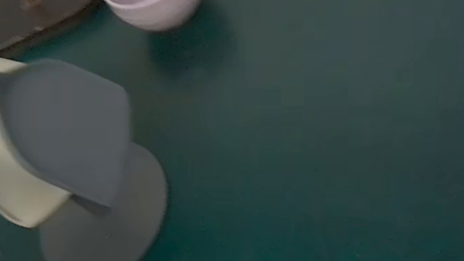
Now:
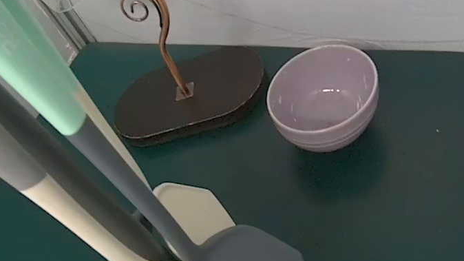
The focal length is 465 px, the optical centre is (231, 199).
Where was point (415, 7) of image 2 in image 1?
out of view
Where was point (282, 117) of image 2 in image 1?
out of view
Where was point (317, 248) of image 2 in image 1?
[166, 119]
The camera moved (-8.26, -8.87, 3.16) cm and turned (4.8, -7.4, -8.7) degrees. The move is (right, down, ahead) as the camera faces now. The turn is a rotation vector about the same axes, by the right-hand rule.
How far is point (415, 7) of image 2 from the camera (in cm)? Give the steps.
In image 1: out of view, so can't triangulate
Depth: about 53.2 cm
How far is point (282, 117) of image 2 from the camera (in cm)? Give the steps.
In image 1: out of view, so can't triangulate
Depth: about 51.1 cm
